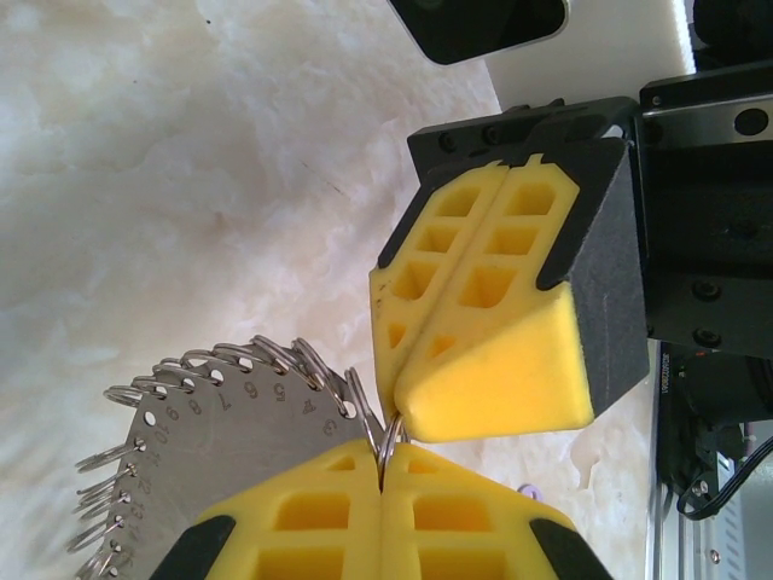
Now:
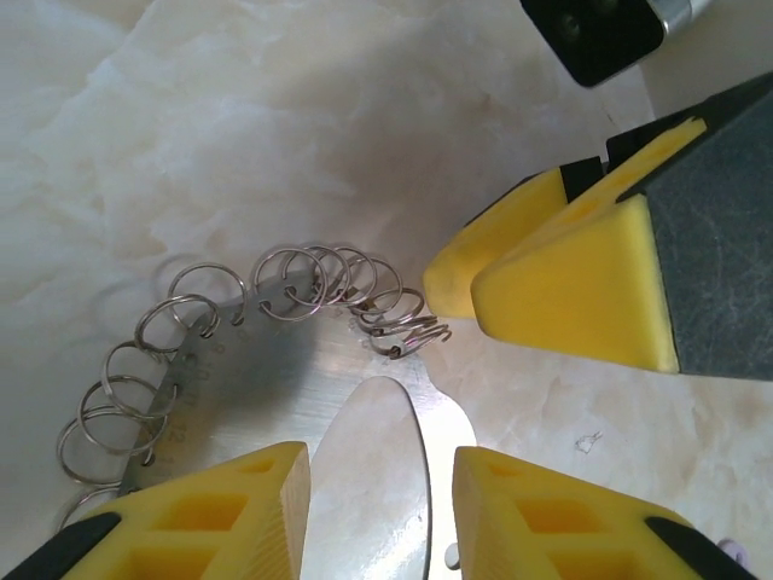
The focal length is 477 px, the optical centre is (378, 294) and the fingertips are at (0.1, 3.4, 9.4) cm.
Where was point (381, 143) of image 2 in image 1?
[129, 297]
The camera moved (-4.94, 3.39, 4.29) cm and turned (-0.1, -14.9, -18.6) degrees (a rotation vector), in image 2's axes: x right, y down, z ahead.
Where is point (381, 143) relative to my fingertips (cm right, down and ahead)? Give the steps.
Same point in image 1: (129, 297)
Lens distortion: small
Without the rotation = (129, 297) rotated by (0.1, 14.9, 18.6) degrees = (280, 242)
Parallax in x = 280 - 381 = -101 px
Pixels from centre = 280 - 378 = -98 px
Depth = (focal length · move right - pixels from centre · move ahead) / parallax = (477 · (-4.94) - (-98) · 4.29) / (-101) = (-2356.38 - (-420.42)) / (-101) = -1935.96 / (-101) = 19.2 cm
Right of the camera = (x - centre x) · depth / focal length = (381 - 378) · 19.2 / 477 = 0.1 cm
Down from the camera = (y - centre y) · depth / focal length = (143 - 294) · 19.2 / 477 = -6.1 cm
Offset = (right, down, depth) - fingertips = (0.1, -6.1, 19.2) - (0.1, 3.4, 9.4) = (0.0, -9.5, 9.8) cm
Would closing now pinch that exact spot? no
